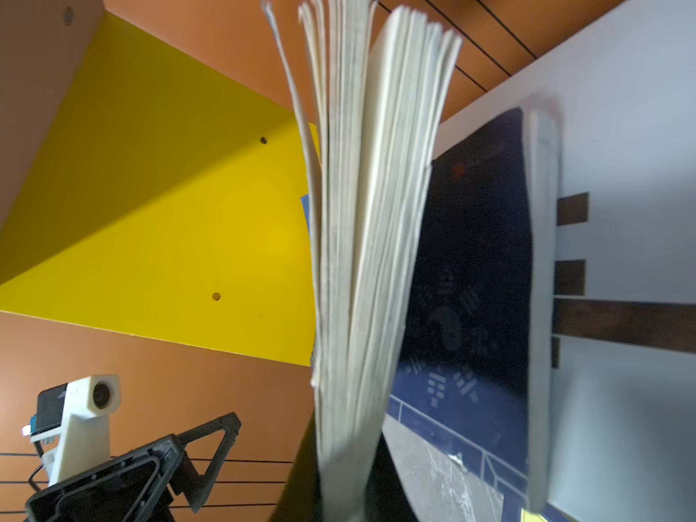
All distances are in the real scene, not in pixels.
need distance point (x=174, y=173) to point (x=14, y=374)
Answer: 487mm.
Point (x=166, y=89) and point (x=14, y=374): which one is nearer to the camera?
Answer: Point (x=166, y=89).
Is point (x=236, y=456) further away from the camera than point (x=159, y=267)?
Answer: Yes.
